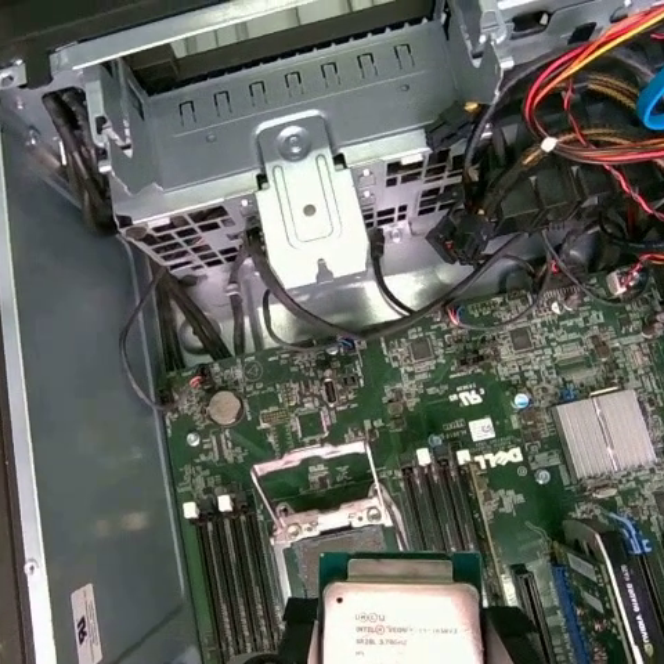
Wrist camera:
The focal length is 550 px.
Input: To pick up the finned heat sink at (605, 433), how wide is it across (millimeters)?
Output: 46mm
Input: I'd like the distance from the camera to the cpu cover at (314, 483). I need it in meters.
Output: 0.321m
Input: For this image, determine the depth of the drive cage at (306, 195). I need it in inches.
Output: 10.4in
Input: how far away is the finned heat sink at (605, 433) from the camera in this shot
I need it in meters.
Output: 0.299m
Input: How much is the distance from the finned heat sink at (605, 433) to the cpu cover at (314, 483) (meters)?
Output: 0.165m
